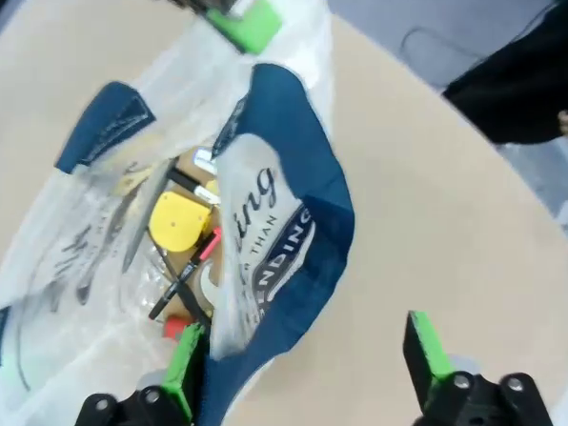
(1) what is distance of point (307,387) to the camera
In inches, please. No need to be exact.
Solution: Roughly 16 in.
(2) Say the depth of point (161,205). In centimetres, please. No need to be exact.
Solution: Roughly 35 cm from the viewpoint.
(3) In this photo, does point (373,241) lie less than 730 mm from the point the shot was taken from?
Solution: Yes
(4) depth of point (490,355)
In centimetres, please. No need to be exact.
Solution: It's 43 cm away.
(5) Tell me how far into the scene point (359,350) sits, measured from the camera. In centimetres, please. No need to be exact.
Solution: I'd estimate 42 cm.
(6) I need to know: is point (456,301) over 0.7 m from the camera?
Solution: No
